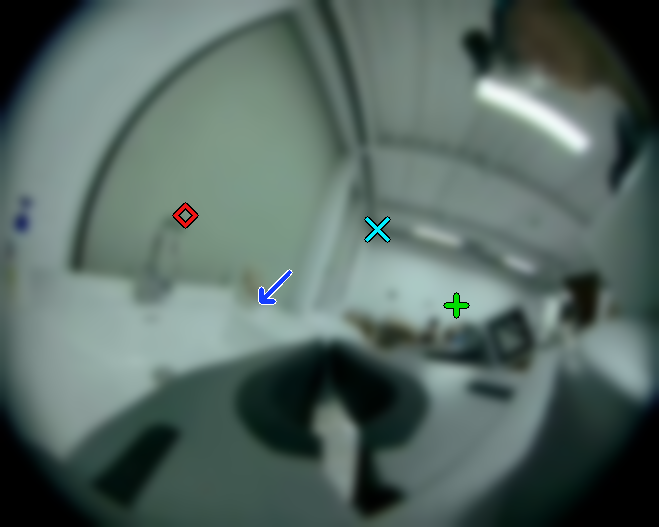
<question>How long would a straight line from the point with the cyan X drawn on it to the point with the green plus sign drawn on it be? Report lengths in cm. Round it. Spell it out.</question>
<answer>Three hundred twenty centimetres</answer>
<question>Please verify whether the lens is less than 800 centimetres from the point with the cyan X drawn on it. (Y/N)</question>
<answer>Y</answer>
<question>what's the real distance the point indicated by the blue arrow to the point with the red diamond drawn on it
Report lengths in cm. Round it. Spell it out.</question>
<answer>Forty-eight centimetres</answer>
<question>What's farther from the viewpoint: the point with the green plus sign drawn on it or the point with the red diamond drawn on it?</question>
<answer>The point with the green plus sign drawn on it</answer>
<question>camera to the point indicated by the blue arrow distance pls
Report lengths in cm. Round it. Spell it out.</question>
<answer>Sixty-two centimetres</answer>
